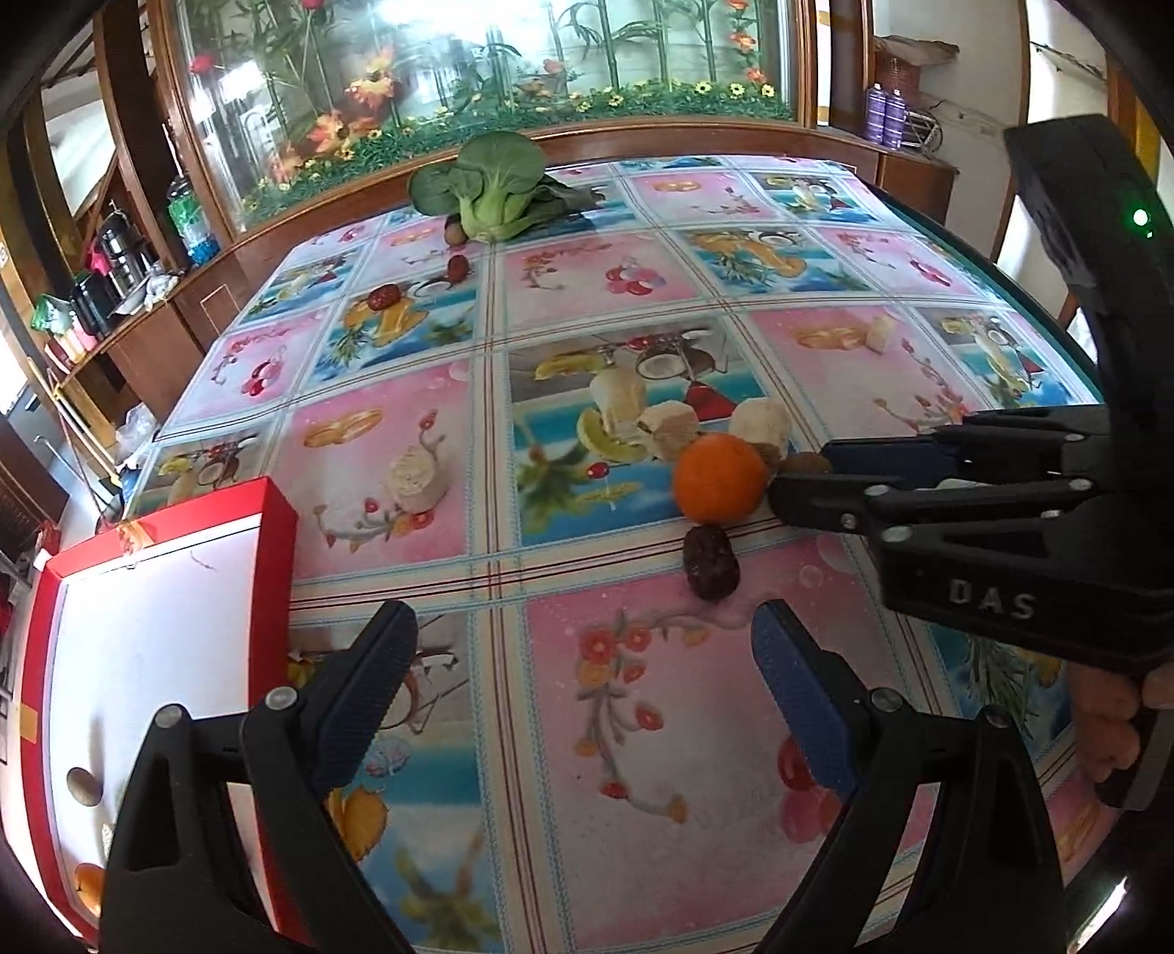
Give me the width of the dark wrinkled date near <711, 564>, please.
18 mm

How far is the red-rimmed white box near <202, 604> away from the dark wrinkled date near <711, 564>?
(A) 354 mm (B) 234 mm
(B) 234 mm

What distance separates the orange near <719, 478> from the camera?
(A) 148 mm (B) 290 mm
(A) 148 mm

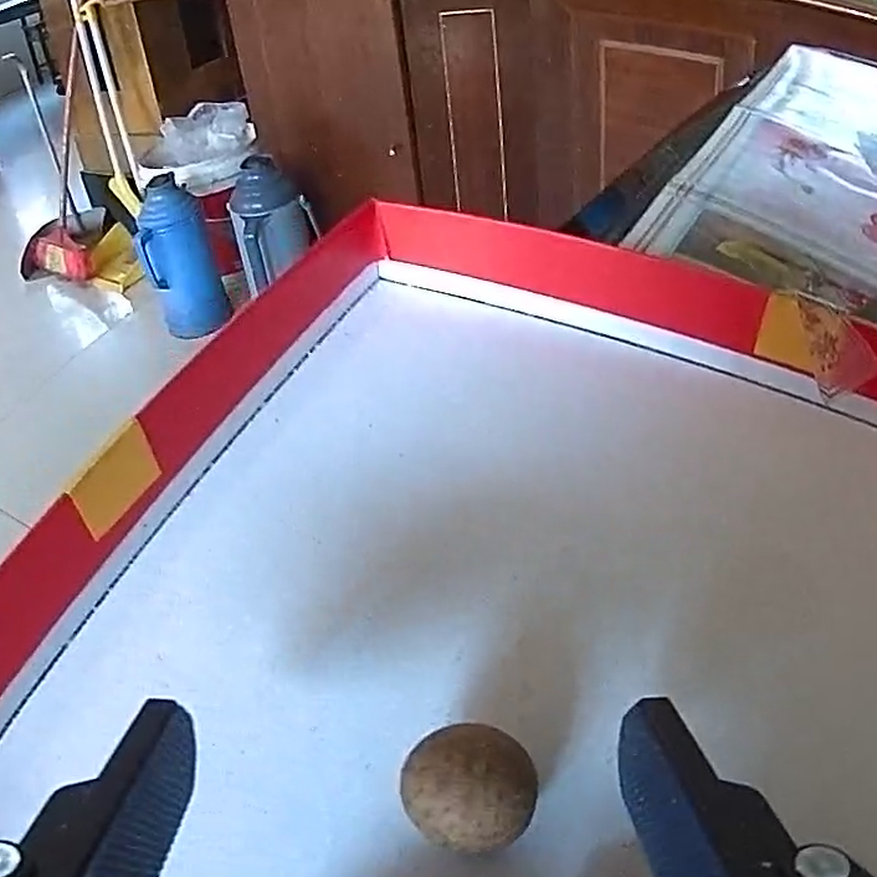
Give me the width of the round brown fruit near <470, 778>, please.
23 mm

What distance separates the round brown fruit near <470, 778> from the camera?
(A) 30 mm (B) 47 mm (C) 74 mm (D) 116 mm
(D) 116 mm

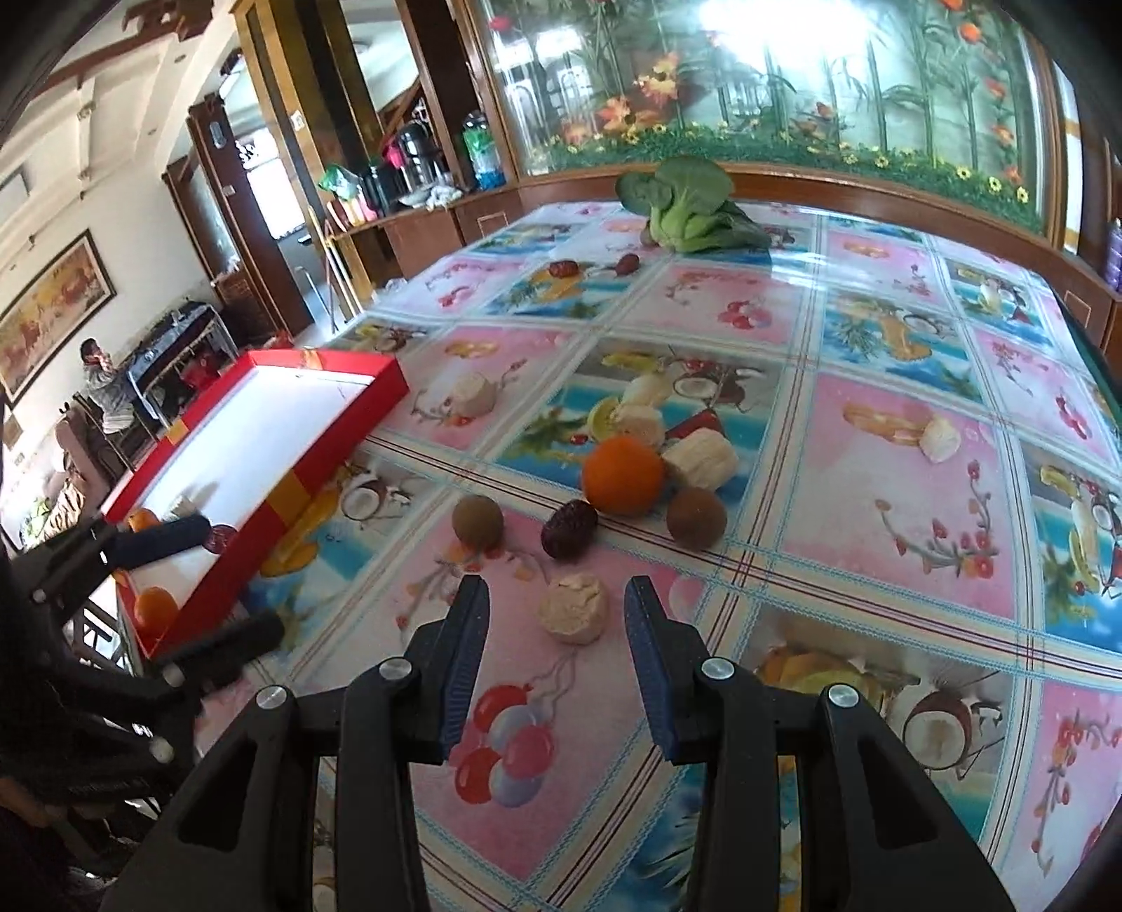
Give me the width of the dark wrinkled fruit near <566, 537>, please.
26 mm

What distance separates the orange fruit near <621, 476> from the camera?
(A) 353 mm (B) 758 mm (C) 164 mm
(C) 164 mm

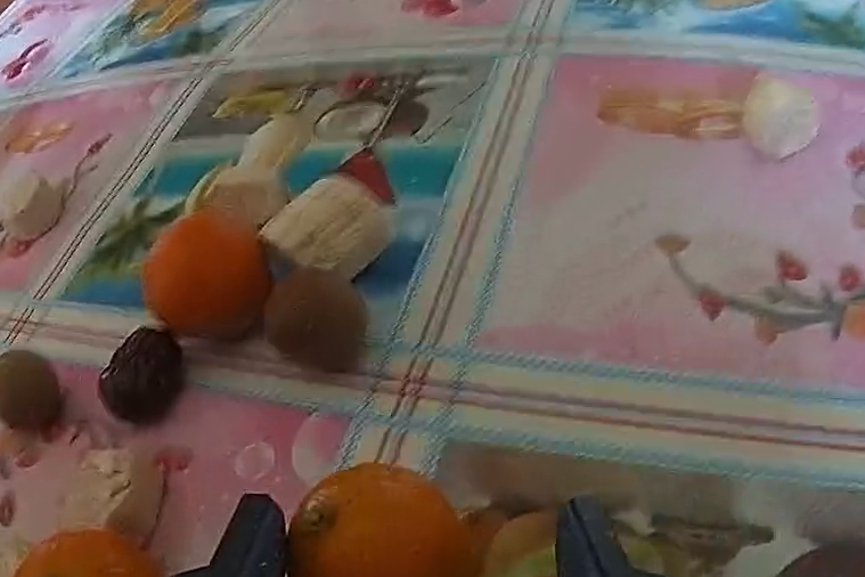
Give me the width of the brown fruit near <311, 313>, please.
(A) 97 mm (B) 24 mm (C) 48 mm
(B) 24 mm

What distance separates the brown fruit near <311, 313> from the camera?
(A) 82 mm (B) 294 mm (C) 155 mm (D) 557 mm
(C) 155 mm

